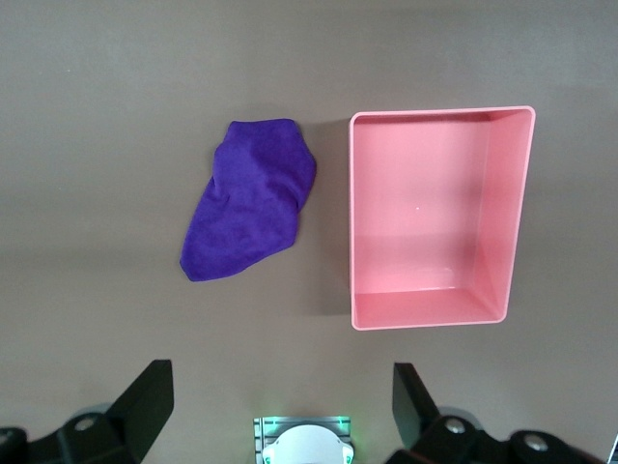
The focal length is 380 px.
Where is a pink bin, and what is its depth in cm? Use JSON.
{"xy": [502, 212], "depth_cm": 56.0}
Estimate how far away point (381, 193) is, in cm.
60.8
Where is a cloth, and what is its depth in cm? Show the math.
Position in the image: (252, 199)
Opposite edges: (226, 276), (282, 118)
Apparent size = sqrt((282 - 226)**2 + (276 - 118)**2) = 168 px
Physical size ~ 28.1 cm
Distance from the camera = focal length * physical size / apparent size = 380 * 28.1 / 168 = 63.6 cm
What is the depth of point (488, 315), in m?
0.591
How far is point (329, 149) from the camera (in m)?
0.586
